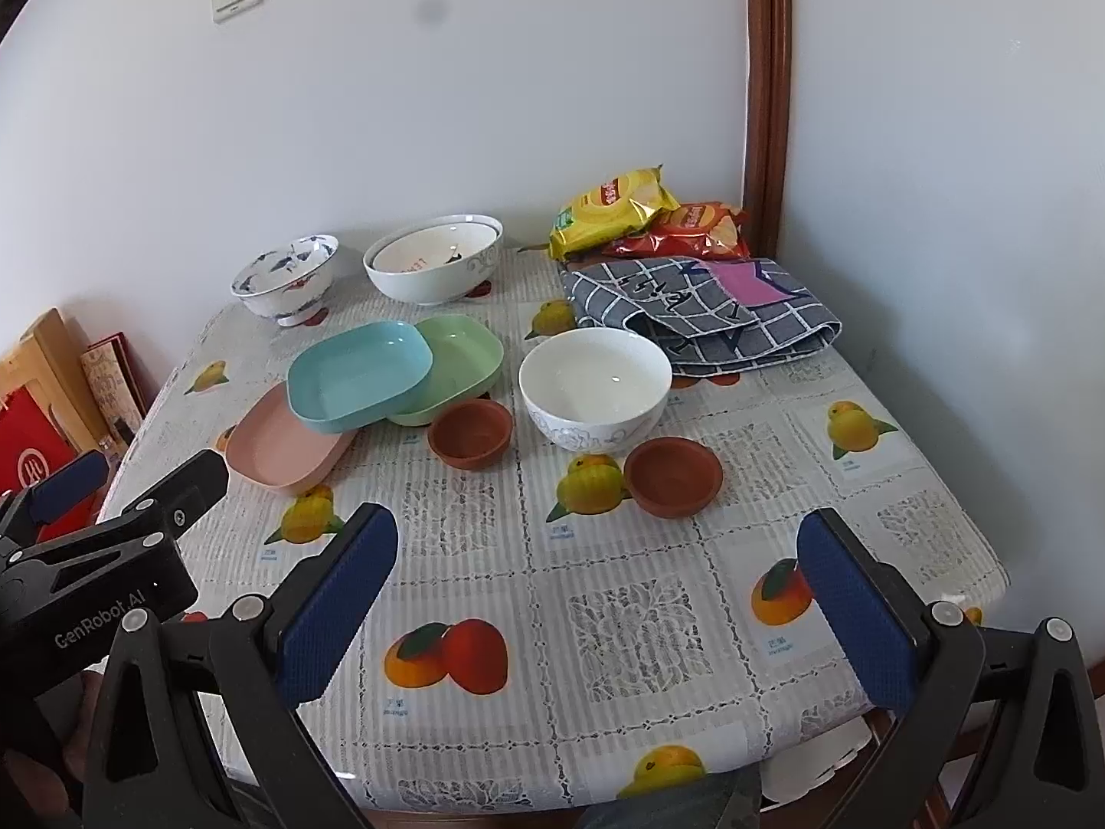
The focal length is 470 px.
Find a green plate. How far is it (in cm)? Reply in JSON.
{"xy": [467, 355], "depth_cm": 49.4}
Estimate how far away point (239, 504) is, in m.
0.34
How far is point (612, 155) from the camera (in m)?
0.69
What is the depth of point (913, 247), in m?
0.47
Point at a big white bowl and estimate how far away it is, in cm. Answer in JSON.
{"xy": [297, 296], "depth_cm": 52.9}
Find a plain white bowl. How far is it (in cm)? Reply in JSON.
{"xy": [595, 389], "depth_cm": 41.9}
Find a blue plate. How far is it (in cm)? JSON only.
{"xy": [361, 375], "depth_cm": 42.5}
